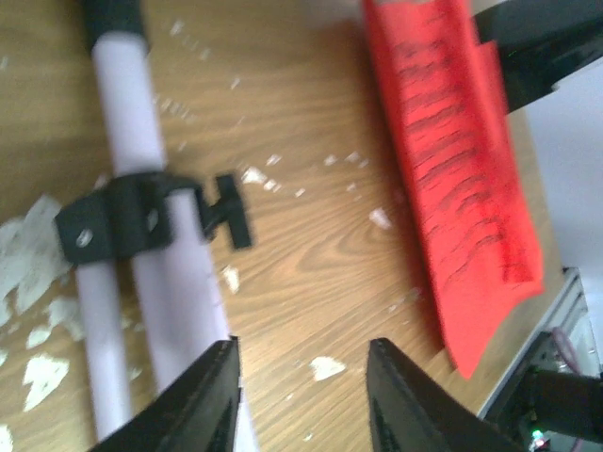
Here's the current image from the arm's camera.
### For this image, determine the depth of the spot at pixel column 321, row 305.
about 233 millimeters

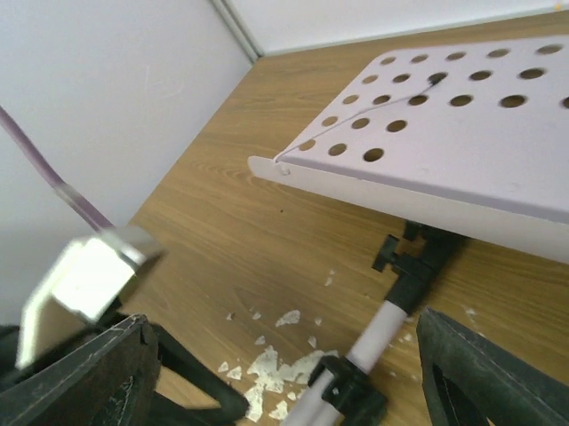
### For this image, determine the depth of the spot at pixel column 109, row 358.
about 72 millimeters

